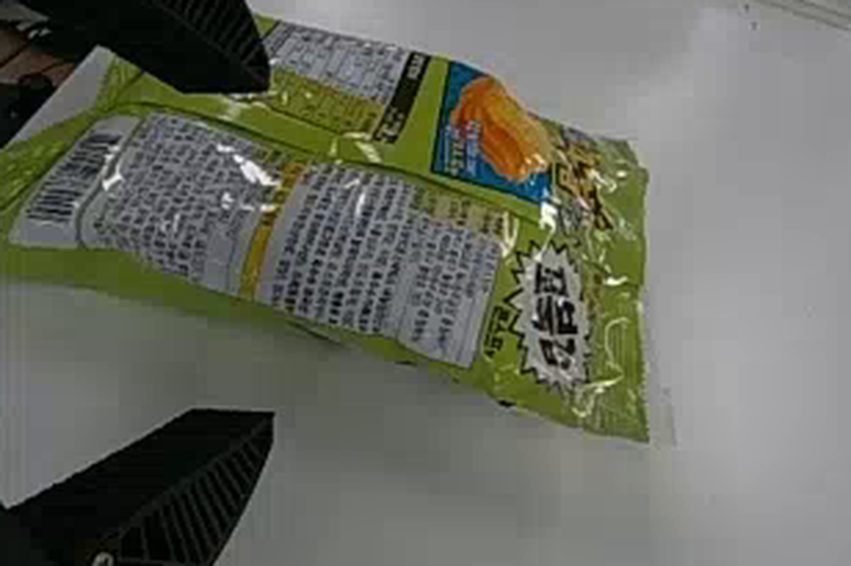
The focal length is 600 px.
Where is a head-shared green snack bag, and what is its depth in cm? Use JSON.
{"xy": [363, 205], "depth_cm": 20.0}
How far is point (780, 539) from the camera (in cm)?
22.7
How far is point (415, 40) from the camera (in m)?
0.38
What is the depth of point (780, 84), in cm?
49.8
